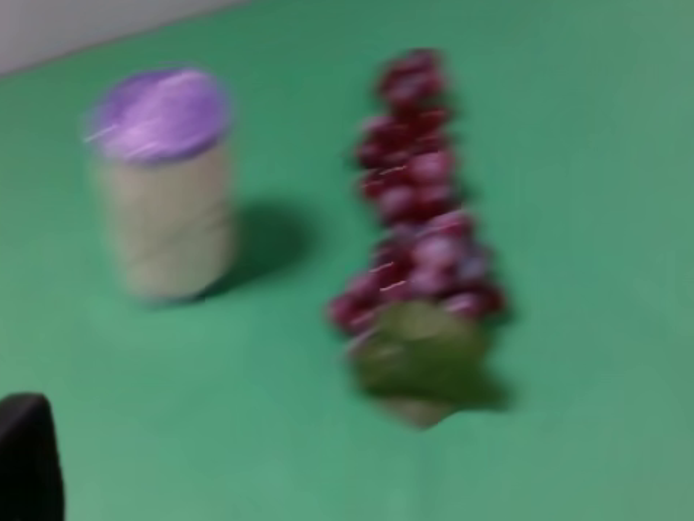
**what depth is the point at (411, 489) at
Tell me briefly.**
38.6 centimetres.

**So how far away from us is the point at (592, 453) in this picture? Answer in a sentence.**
The depth is 40.3 centimetres.

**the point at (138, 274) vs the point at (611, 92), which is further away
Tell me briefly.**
Farther: the point at (611, 92)

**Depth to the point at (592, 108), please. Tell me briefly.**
55.1 centimetres or so.

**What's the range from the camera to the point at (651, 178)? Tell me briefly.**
51.5 centimetres, roughly.

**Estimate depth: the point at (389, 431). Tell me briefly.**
About 40.2 centimetres from the camera.

